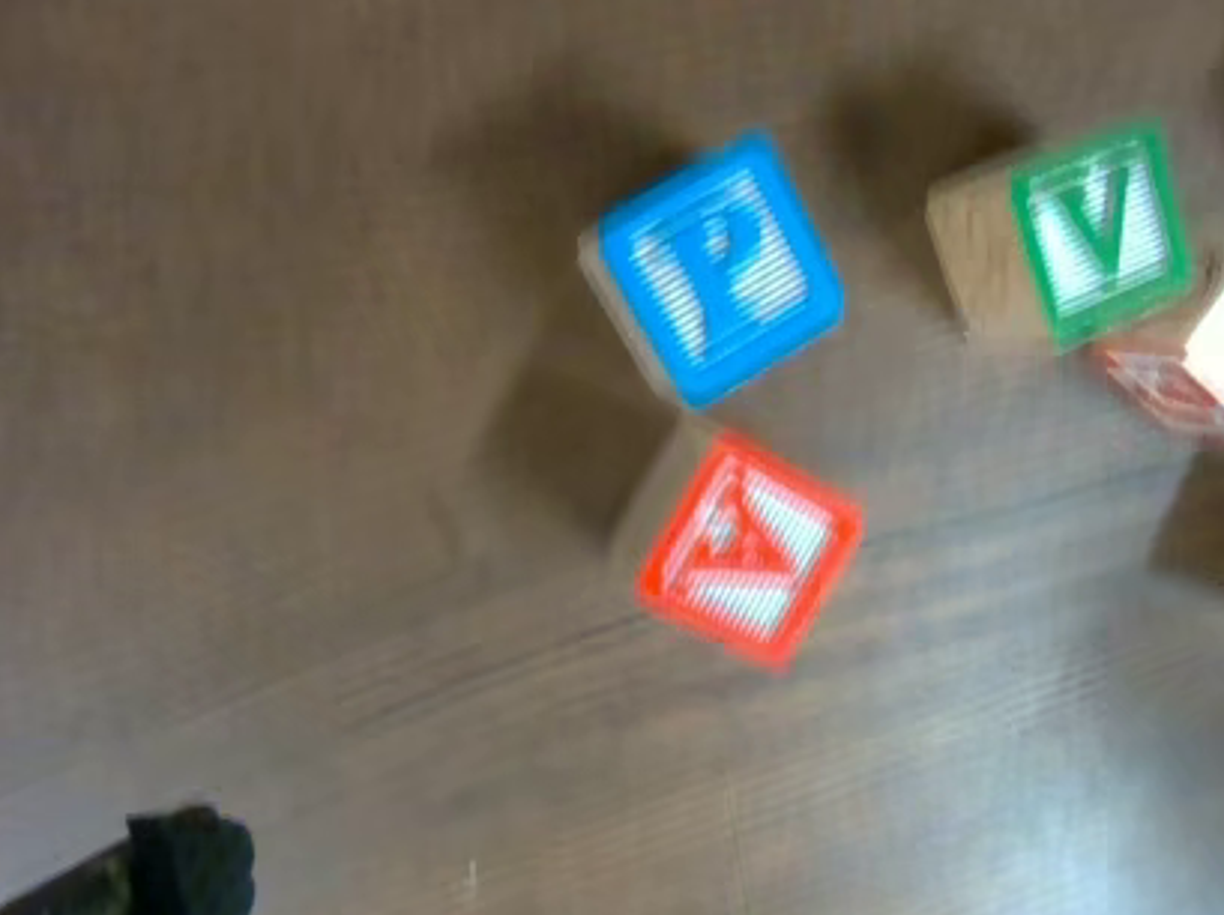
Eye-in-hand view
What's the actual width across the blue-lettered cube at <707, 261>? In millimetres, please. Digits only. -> 34
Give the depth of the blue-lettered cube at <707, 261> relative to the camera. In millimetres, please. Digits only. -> 151
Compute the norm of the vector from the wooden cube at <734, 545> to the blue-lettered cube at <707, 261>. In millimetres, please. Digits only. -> 46
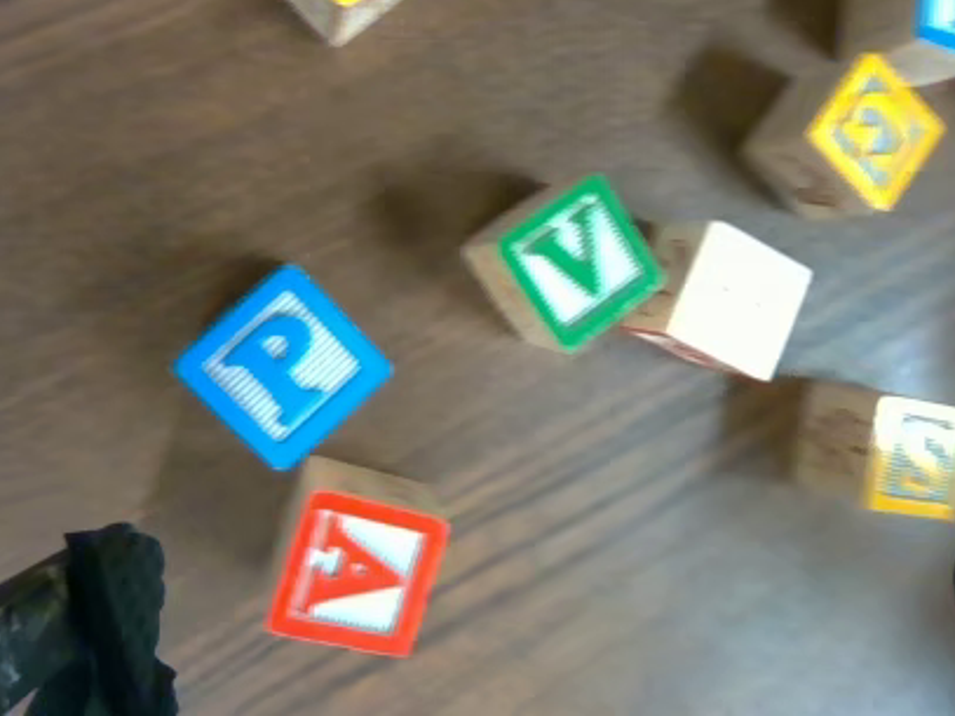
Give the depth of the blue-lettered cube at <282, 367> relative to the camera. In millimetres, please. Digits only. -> 152
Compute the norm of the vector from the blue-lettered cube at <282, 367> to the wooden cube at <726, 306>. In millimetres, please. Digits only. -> 102
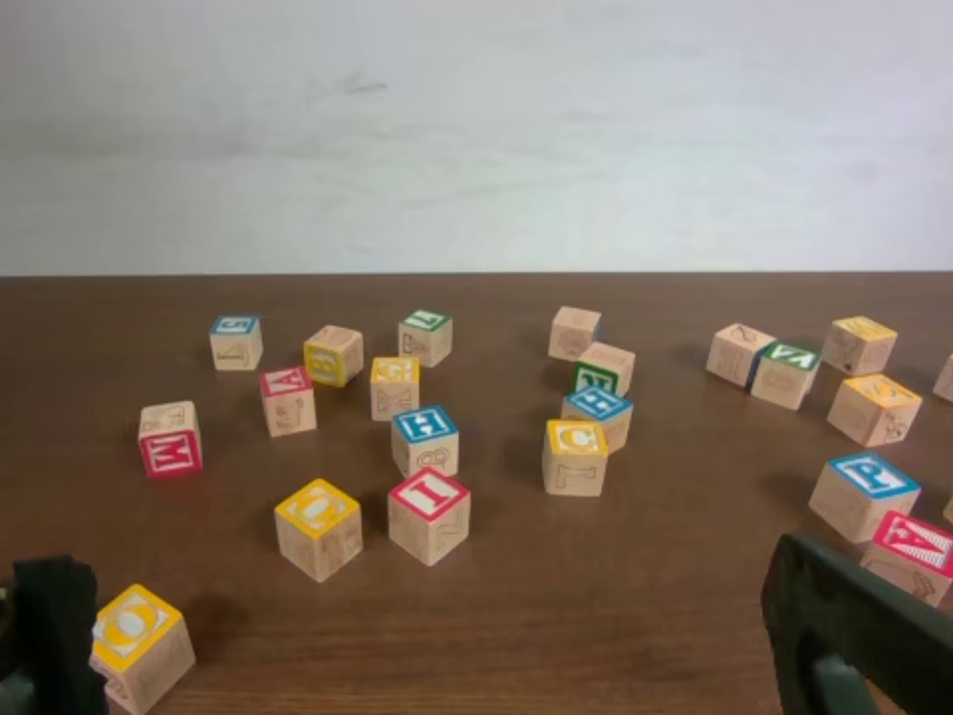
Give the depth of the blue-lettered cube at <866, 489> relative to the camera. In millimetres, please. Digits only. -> 319
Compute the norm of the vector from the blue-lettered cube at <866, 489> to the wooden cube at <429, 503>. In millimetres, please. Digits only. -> 219
